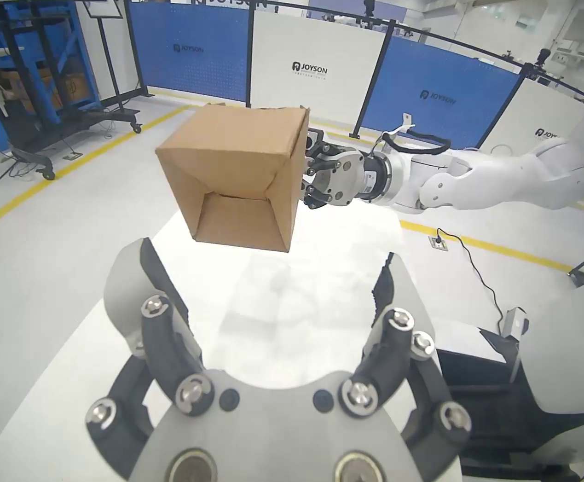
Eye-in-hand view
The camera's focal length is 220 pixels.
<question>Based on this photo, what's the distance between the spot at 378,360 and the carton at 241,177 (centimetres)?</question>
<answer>11.7 centimeters</answer>
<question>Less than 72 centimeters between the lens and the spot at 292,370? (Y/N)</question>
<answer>Y</answer>
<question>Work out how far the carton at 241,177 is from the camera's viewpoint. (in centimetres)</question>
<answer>13.5 centimeters</answer>
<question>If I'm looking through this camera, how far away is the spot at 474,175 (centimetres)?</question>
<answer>30.1 centimeters</answer>
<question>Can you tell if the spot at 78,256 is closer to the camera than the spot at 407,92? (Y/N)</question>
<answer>Y</answer>
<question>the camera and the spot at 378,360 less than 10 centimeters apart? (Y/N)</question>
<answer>Y</answer>
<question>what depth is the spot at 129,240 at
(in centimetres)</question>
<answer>116.5 centimeters</answer>
